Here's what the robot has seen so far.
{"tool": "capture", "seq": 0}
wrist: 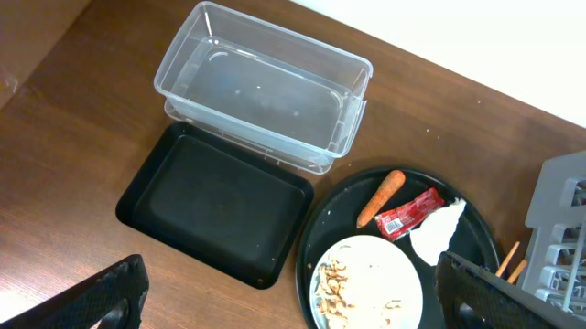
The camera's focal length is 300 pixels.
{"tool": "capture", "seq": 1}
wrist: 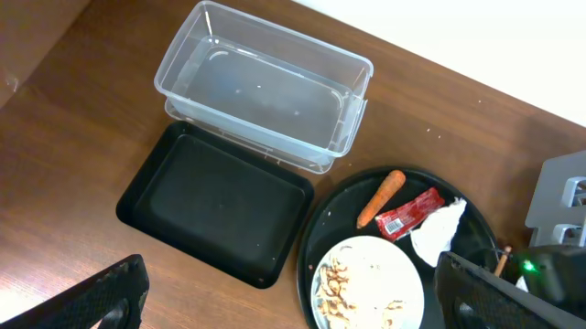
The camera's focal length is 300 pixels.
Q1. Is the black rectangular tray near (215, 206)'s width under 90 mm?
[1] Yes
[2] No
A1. 2

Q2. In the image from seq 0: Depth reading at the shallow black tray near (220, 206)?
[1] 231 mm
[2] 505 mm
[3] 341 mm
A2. 2

